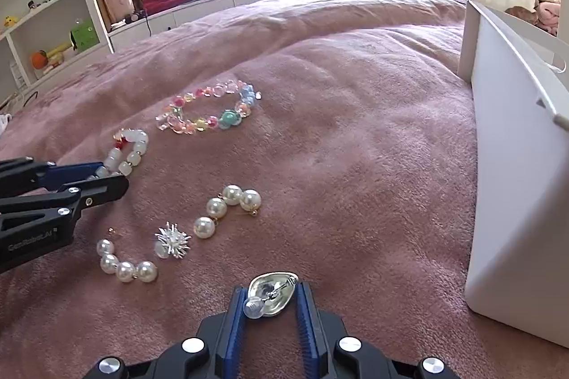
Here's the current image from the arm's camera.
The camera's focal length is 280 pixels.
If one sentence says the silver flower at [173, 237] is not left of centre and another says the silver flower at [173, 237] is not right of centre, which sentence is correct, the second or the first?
the second
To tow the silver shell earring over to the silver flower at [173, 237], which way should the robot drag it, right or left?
left
